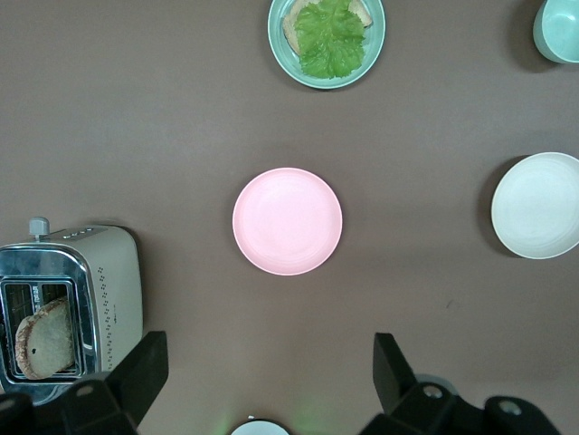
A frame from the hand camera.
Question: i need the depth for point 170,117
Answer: The camera is 62.6cm from point 170,117.

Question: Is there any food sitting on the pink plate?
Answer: No, it's empty.

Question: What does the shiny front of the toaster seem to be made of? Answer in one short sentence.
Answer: It seems to be made of polished metal.

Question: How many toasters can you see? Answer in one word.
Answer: One

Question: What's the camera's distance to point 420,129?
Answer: 63.4cm or so.

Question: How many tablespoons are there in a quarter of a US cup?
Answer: Four tablespoons

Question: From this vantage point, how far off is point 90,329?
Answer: Close to 50.7cm.

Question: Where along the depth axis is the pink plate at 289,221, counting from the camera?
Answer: It's about 65.5cm away.

